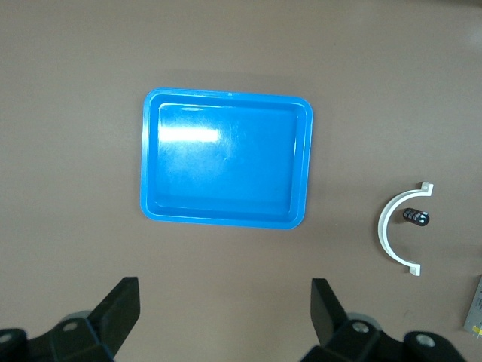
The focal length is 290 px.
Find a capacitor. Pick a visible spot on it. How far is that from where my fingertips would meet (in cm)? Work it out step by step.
Where the fingertips would meet: pixel (225, 294), depth ≈ 16.4 cm
Capacitor: pixel (415, 218), depth ≈ 58.0 cm
Ahead = object depth - fingertip depth = 58.0 - 16.4 = 41.6 cm
Right of the fingertips ≈ 35.5 cm
Down from the fingertips ≈ 0.6 cm
Total distance = √(ahead² + right² + down²) = √(41.6² + 35.5² + 0.6²) = 54.7 cm
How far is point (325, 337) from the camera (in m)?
0.120
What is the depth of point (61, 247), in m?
0.622
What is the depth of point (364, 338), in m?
0.098
